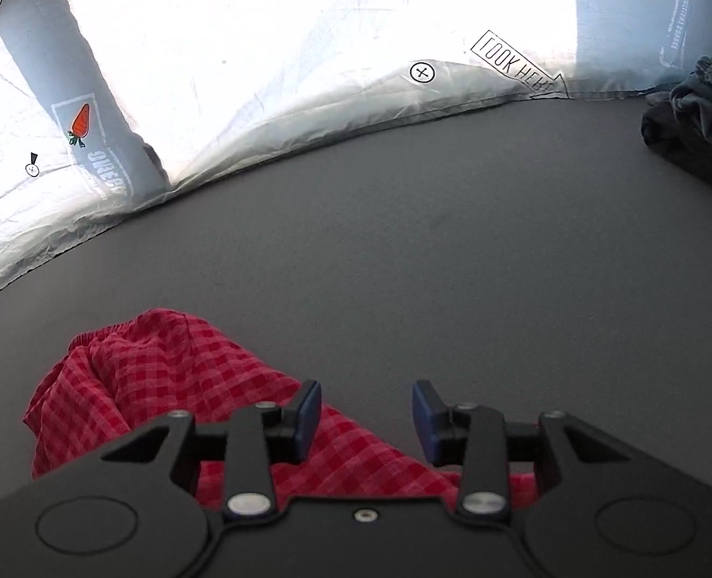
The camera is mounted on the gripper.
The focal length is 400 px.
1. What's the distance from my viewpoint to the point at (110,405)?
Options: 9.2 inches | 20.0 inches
9.2 inches
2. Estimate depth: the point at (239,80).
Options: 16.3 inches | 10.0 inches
16.3 inches
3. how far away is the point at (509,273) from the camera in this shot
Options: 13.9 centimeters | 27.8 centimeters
27.8 centimeters
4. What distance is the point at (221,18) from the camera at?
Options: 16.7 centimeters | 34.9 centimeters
34.9 centimeters
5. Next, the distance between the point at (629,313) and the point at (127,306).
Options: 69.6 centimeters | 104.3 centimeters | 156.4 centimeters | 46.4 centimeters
46.4 centimeters
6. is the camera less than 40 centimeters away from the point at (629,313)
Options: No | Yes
Yes
